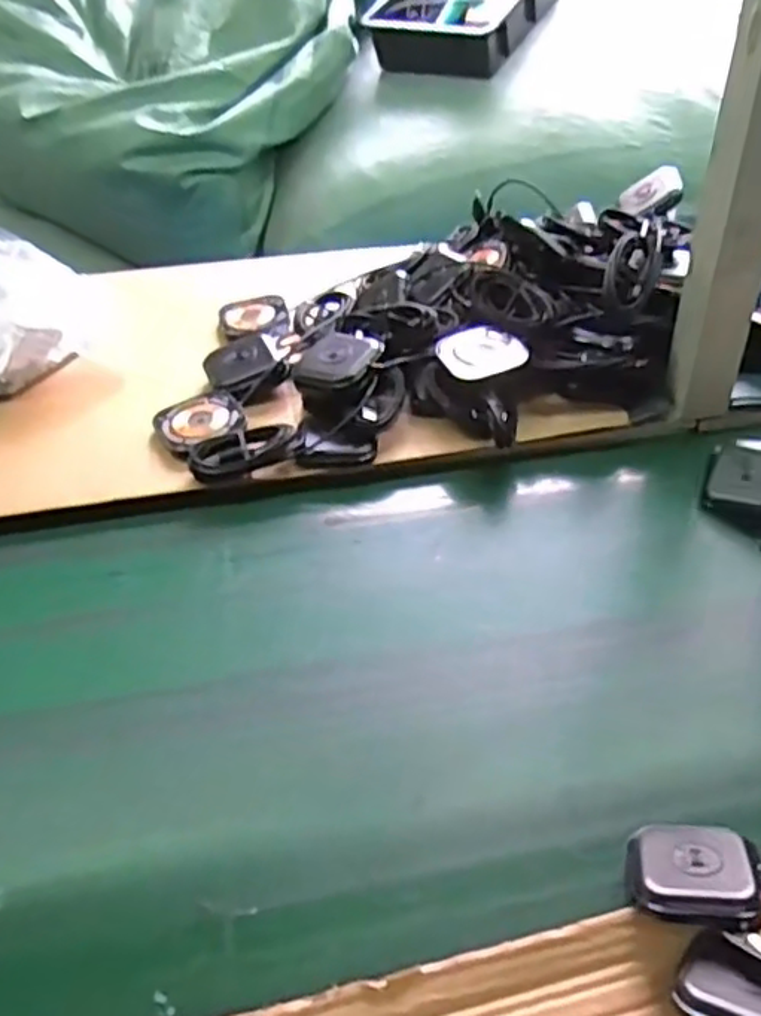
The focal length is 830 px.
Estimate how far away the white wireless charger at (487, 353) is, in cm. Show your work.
Opposite edges: (440, 365), (521, 341)
Actual size ~ 6.3 cm
Apparent size = sqrt((521 - 440)**2 + (365 - 341)**2) = 84 px
Depth = focal length * actual size / apparent size = 830 * 6.3 / 84 = 62.2 cm
